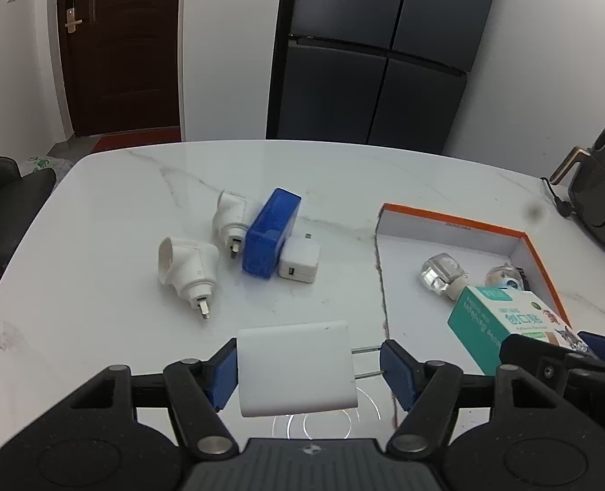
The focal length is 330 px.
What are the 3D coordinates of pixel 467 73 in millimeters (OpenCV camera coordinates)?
(750, -817, 1254)

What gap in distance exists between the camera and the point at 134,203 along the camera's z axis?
419 mm

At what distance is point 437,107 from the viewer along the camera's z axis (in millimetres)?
1326

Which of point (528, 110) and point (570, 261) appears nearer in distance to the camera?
point (570, 261)

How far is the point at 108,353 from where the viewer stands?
261mm

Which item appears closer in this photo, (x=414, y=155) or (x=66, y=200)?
(x=66, y=200)

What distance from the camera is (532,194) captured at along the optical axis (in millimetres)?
617

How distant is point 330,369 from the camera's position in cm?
12.6

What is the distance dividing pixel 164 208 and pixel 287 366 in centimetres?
35.4

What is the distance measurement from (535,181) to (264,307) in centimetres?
75.2

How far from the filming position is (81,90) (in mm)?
1722

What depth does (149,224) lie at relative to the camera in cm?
39.3

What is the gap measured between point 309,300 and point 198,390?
0.260 m

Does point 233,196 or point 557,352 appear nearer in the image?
point 557,352

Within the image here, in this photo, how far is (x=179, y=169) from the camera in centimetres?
48.8

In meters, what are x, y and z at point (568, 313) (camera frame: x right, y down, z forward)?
(0.395, 0.093, 0.367)

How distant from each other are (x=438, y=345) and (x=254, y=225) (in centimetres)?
22.4
